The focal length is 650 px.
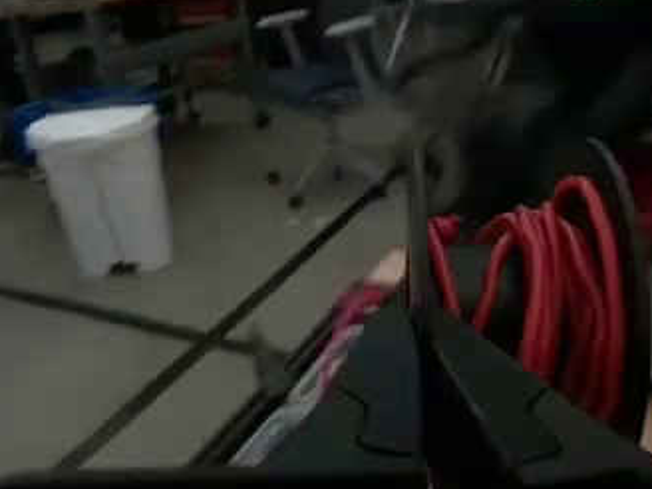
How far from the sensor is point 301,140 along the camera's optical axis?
12.813ft

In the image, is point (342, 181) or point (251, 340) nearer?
point (251, 340)

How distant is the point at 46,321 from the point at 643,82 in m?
2.37

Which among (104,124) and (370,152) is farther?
(370,152)

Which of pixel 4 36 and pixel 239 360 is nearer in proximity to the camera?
pixel 239 360

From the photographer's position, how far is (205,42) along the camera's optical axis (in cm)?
358.6

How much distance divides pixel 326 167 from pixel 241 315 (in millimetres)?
1235

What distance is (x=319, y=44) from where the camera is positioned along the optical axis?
319.9cm

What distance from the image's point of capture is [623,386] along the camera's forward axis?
0.368 ft

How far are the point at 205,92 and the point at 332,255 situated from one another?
9.341 ft

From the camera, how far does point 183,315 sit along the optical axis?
7.482 ft

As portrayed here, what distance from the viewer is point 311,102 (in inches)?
114.98

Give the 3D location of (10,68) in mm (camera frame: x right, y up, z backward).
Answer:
(-1667, 936, -3485)

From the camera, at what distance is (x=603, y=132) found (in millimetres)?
328

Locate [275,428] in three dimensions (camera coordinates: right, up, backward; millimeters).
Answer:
(-41, -151, -535)

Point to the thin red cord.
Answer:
(543, 293)

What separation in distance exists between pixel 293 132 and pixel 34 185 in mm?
1512

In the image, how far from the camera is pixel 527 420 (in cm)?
6.6
